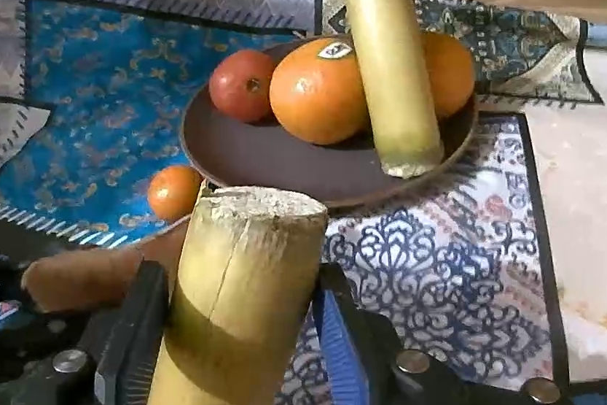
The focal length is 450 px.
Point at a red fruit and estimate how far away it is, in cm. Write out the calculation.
Position in the image: (239, 84)
Opposite edges: (237, 118), (243, 51)
Size in pixels = sqrt((243 - 237)^2 + (118 - 51)^2) = 67 px
True size ≈ 4.5 cm
Depth = focal length * true size / size in pixels = 450 * 4.5 / 67 = 30.2 cm
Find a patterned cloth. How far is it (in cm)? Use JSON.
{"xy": [575, 212], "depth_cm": 19.0}
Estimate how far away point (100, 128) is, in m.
0.355
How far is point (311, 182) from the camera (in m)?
0.254
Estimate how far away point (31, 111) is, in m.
0.413
